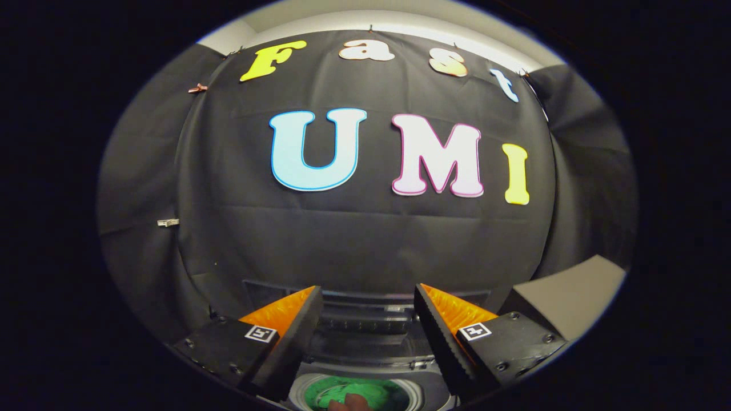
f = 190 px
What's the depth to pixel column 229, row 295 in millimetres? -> 549 mm
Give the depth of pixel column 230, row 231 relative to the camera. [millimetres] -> 520 mm
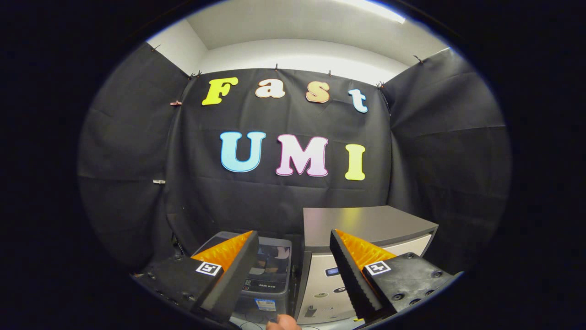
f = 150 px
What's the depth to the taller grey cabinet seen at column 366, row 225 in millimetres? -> 349 mm
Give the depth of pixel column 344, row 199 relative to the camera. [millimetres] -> 1023 mm
